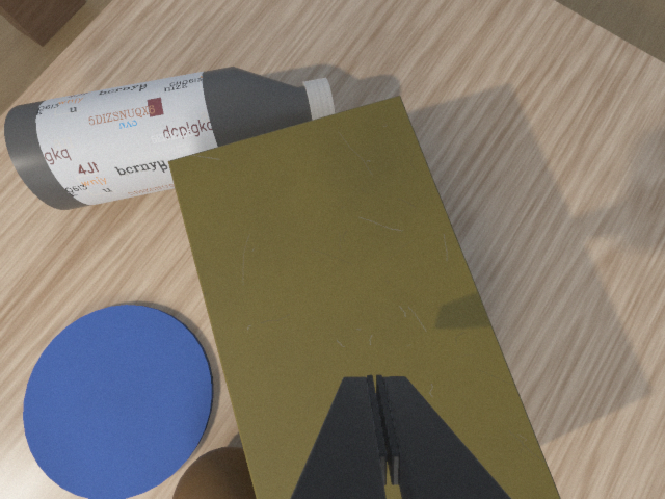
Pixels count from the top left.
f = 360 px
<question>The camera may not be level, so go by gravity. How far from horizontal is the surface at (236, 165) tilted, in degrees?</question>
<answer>0 degrees</answer>
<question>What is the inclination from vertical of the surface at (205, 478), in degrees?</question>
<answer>41 degrees</answer>
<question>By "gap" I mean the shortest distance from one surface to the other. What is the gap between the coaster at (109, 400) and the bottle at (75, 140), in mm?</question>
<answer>60 millimeters</answer>
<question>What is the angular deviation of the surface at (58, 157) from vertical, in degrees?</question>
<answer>58 degrees</answer>
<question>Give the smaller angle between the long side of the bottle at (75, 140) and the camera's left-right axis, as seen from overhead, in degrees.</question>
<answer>13 degrees</answer>
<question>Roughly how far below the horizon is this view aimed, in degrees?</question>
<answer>79 degrees</answer>
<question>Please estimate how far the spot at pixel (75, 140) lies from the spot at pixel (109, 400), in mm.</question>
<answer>140 millimeters</answer>
